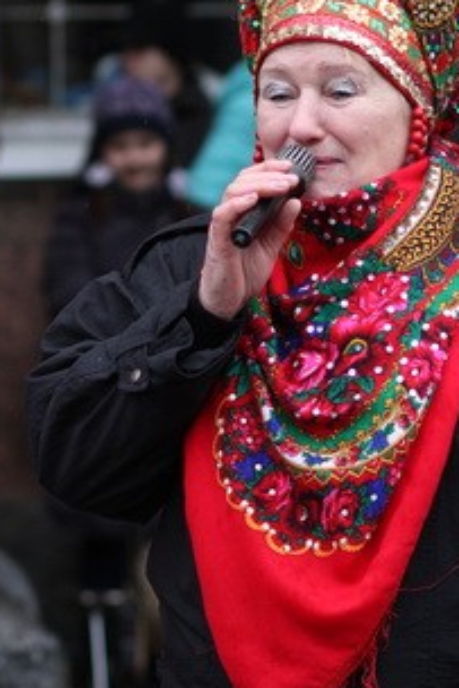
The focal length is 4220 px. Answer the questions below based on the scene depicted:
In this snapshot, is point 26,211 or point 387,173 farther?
point 26,211

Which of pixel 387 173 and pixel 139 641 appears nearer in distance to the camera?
pixel 387 173

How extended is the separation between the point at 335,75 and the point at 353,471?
504 mm

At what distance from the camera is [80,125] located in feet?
47.7

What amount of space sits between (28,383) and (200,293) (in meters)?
0.42

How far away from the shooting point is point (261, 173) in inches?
201

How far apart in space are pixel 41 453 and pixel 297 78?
1.95 ft

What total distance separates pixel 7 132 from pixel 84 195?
242 centimetres

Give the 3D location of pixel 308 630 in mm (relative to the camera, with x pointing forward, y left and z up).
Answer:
(5211, -98, -354)

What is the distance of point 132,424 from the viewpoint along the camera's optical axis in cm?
534

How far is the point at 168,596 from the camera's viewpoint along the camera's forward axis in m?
5.51

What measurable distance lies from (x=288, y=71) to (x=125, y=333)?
40cm

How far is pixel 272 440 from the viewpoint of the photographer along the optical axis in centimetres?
531

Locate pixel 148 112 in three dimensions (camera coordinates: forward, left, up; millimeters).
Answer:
(12009, 231, 659)

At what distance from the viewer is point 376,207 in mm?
5287

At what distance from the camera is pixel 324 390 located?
5274 mm

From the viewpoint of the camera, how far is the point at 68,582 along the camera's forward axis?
14.1 meters

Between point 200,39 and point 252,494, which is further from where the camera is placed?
point 200,39

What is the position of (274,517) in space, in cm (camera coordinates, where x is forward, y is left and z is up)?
(529, -6, -22)

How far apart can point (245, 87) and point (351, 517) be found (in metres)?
6.37

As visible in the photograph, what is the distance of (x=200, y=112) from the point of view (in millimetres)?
12958
